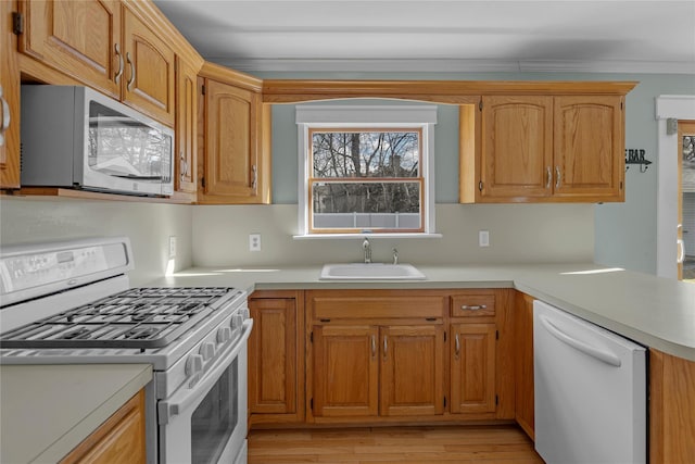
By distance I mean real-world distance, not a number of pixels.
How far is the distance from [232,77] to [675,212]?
3.18 m

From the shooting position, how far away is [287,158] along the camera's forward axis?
118 inches

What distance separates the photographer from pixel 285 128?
2988 mm

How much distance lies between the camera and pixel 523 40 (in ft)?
8.81

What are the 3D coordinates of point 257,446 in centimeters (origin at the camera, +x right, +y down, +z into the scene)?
(-48, 115, 232)

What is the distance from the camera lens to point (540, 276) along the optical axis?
2.42 m

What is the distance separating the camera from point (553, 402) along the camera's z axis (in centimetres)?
190

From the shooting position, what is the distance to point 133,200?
1.62m

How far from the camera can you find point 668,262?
313 centimetres

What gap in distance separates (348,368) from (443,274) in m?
0.78

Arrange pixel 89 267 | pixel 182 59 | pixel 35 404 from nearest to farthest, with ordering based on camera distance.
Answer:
pixel 35 404
pixel 89 267
pixel 182 59

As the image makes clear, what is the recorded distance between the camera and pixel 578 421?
5.50ft

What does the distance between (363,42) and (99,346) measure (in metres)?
2.28

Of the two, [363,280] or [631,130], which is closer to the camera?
[363,280]

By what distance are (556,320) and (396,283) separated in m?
0.80

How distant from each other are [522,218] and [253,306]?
1.94 metres

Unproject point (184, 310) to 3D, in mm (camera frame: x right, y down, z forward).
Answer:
(-581, 278, 1539)

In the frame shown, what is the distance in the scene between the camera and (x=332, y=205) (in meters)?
3.10

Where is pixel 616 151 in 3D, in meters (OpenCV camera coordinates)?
(1.70, -0.51, 2.73)

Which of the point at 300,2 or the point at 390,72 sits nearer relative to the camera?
the point at 300,2

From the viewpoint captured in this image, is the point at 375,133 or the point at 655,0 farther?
the point at 375,133

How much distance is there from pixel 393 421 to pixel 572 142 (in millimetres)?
2001

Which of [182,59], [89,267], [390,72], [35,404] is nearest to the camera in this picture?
[35,404]
